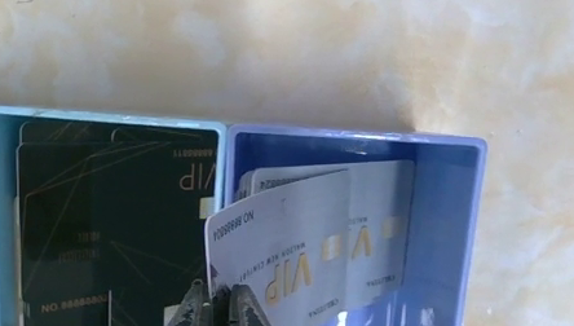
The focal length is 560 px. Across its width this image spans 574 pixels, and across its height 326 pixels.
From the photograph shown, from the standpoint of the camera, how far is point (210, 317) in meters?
0.113

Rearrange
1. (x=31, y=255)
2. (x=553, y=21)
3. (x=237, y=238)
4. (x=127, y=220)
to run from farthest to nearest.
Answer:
1. (x=553, y=21)
2. (x=127, y=220)
3. (x=31, y=255)
4. (x=237, y=238)

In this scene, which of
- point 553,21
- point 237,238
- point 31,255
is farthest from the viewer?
point 553,21

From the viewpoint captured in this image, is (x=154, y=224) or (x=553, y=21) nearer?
(x=154, y=224)

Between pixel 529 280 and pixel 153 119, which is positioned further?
pixel 529 280

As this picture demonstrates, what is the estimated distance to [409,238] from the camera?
22.9cm

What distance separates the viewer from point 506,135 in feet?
0.778

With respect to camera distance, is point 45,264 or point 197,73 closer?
point 45,264

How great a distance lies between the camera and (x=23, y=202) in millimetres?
171

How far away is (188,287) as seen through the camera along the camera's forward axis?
0.710ft

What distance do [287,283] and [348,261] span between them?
3.8cm

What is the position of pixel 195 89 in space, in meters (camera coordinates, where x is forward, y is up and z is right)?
(0.236, 0.030, -0.039)

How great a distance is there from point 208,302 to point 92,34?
153mm

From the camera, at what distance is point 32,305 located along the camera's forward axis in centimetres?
17.8

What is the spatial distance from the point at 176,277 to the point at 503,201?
0.138 metres

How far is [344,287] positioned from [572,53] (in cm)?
12.9

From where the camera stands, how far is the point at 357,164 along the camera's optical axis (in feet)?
0.666

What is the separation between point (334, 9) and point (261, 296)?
0.409 feet

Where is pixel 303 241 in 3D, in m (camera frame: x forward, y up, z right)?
(0.183, -0.026, 0.005)

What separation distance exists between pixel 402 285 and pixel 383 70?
0.088m

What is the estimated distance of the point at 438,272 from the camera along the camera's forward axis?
0.620 ft

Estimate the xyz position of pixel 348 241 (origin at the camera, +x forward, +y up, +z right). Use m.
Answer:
(0.205, -0.029, 0.022)

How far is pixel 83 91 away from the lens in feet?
0.774
